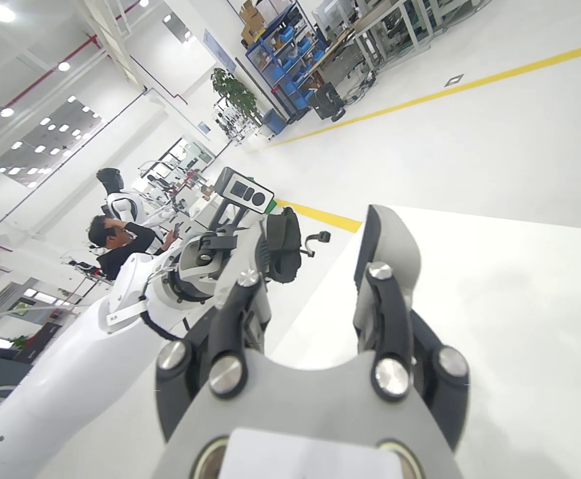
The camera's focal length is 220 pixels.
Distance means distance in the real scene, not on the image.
The Euclidean distance from pixel (341, 325) to pixel (422, 2) measures 409 centimetres.
The Euclidean distance from pixel (65, 78) to pixel (177, 213) measures 574 centimetres.
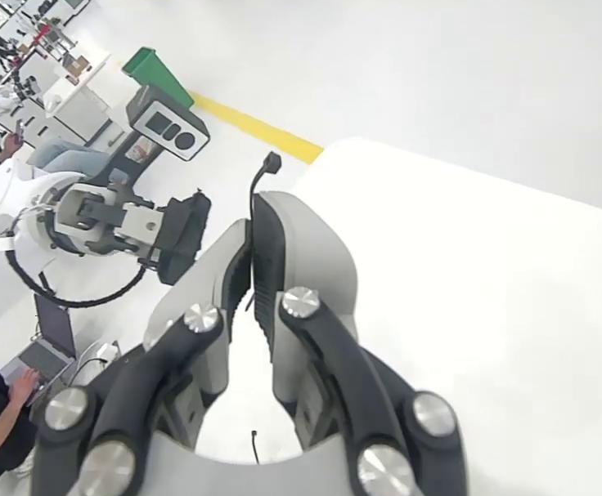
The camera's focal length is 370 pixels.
The Euclidean distance from pixel (591, 482) to pixel (447, 433) measures 31 centimetres.
The Euclidean distance from pixel (515, 143) to pixel (91, 264) measures 220 centimetres.
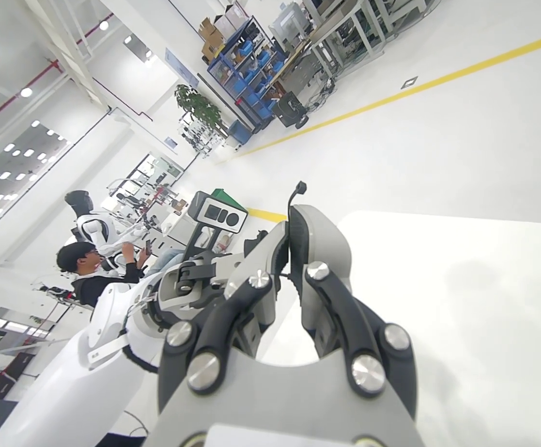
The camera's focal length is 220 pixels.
The Euclidean distance from pixel (134, 126) to pixel (497, 109) measures 724 centimetres.
The Euclidean distance from pixel (295, 165) to pixel (350, 222) measures 229 centimetres.
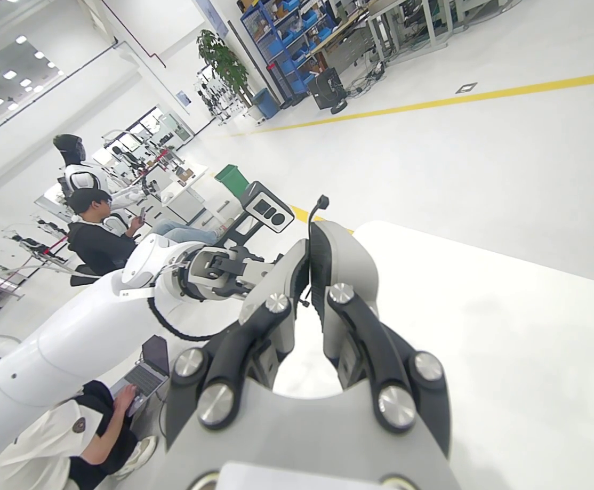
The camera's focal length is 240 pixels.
The Euclidean distance from pixel (324, 117) to pixel (385, 144) measures 166 centimetres.
The Euclidean distance from pixel (400, 245) to pixel (329, 130) measures 287 centimetres.
